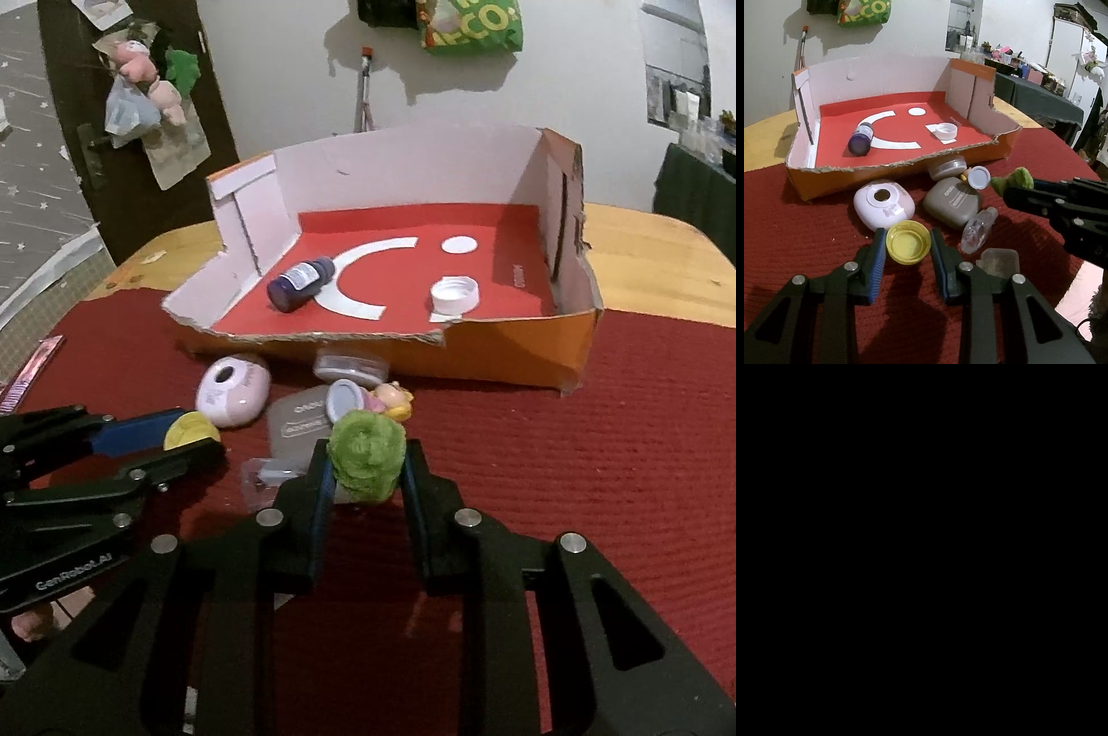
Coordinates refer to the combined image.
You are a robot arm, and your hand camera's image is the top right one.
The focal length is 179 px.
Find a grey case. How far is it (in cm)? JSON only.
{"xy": [952, 202], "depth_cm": 15.1}
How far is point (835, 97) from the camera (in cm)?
27.4
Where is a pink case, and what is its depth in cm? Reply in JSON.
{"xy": [883, 205], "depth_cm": 13.9}
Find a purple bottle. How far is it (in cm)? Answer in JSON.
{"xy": [861, 138], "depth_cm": 19.5}
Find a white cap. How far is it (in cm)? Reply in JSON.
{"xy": [946, 130], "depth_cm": 26.1}
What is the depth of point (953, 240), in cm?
14.5
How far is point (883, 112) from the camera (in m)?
0.313
